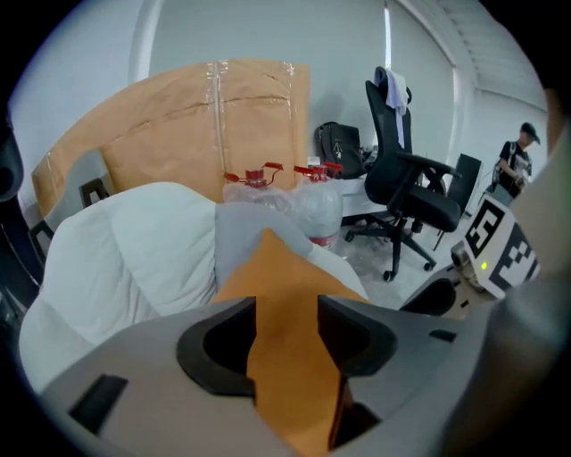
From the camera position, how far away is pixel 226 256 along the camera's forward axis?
282 mm

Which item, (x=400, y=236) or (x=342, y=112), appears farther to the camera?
(x=342, y=112)

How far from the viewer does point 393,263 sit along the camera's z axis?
0.631 m

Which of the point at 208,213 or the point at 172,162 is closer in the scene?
the point at 208,213

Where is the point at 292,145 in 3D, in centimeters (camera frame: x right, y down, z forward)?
(2.6, -40.3, 58.2)

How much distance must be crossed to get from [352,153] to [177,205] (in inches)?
39.12

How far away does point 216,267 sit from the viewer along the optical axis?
281 mm

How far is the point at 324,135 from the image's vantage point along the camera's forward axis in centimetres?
75.2

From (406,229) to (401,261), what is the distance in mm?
213

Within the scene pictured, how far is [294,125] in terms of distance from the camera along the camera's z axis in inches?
21.17

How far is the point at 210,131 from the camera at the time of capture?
45.4cm

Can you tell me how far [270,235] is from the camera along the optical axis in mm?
291

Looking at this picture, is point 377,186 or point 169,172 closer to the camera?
point 169,172

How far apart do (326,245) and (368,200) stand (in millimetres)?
655

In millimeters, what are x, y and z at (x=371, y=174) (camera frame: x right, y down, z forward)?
(475, -307, 652)

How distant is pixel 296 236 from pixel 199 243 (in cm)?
23.4

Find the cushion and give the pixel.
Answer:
(276, 269)

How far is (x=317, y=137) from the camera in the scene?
796 millimetres
